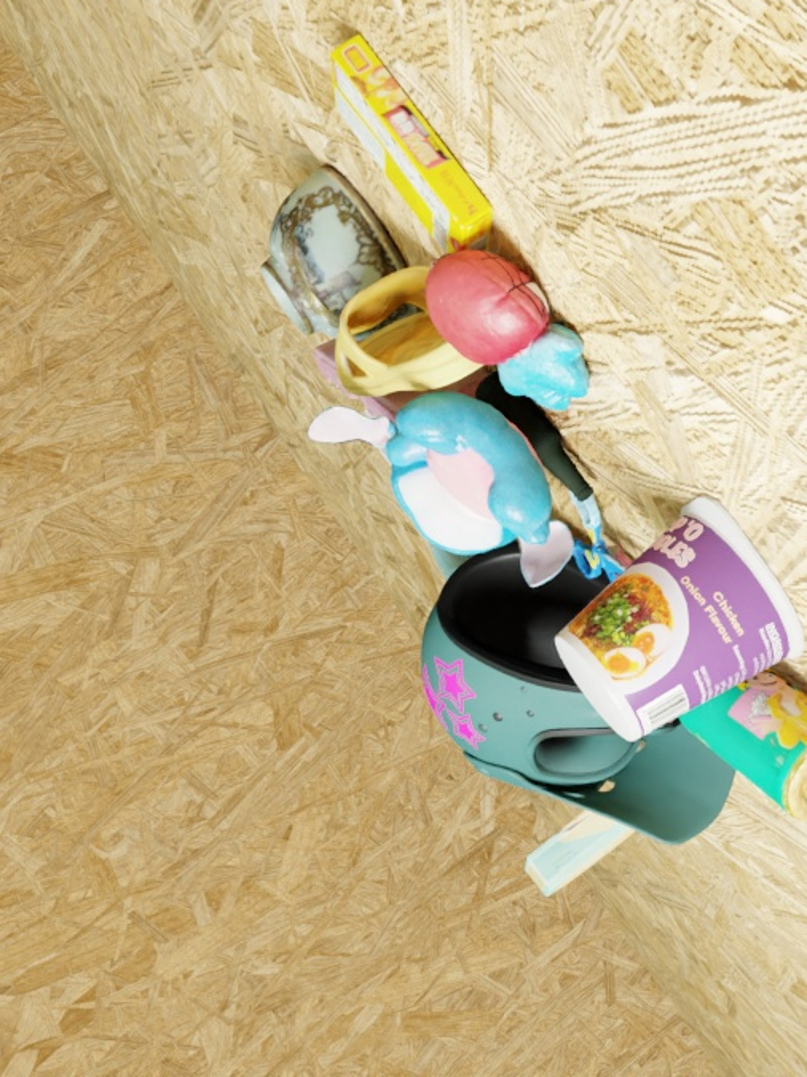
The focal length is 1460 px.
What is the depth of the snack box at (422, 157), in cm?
97.3
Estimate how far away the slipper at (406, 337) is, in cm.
112.0
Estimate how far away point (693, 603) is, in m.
0.872
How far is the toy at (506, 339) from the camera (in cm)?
95.8
